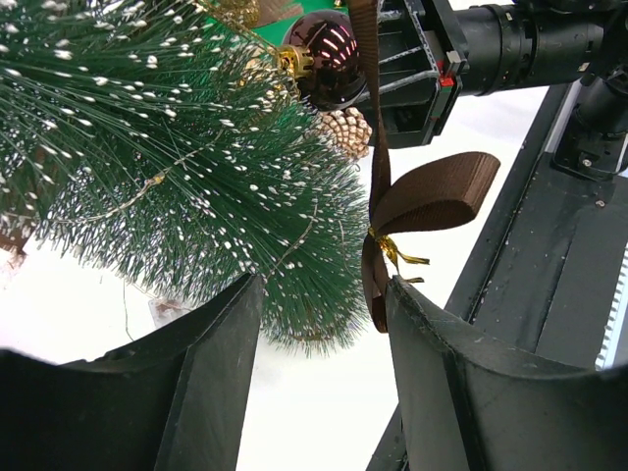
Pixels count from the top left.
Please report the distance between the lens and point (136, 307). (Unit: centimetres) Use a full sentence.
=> In this image, the depth of point (136, 307) is roughly 38.3 centimetres.
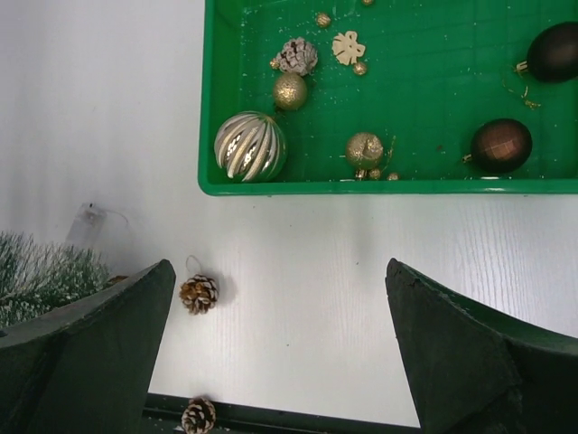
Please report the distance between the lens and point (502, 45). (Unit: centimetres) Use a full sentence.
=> In this image, the depth of point (502, 45) is roughly 33.3 centimetres.
